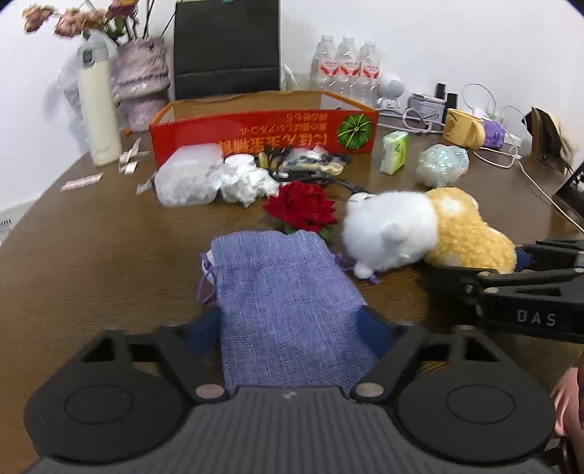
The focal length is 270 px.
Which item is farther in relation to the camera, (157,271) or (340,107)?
(340,107)

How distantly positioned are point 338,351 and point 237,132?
30.0 centimetres

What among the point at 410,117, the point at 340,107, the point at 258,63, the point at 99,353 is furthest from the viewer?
the point at 410,117

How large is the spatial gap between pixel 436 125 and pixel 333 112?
50.1cm

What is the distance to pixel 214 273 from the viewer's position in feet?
0.55

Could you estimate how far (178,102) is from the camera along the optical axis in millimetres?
463

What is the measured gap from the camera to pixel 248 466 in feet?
0.12

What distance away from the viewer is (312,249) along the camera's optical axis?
0.19 meters

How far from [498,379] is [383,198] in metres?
0.14

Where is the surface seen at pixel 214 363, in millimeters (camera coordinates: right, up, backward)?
(-41, -65, -135)

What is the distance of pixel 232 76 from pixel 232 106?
11.4 centimetres

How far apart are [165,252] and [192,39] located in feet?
1.80

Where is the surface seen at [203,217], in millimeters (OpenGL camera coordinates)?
(-85, 27, -254)

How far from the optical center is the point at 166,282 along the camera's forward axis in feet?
0.61

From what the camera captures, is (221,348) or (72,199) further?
(72,199)

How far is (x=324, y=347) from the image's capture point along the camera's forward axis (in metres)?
0.14

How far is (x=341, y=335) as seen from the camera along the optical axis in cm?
14.1

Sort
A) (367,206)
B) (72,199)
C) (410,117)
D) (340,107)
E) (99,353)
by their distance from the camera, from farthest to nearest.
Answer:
1. (410,117)
2. (340,107)
3. (72,199)
4. (367,206)
5. (99,353)

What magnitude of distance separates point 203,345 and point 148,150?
443mm

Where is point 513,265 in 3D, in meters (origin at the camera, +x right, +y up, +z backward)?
(0.153, -0.014, -0.141)

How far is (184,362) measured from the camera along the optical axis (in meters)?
0.07

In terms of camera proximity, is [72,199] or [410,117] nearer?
[72,199]

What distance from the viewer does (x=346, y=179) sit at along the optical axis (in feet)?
1.06
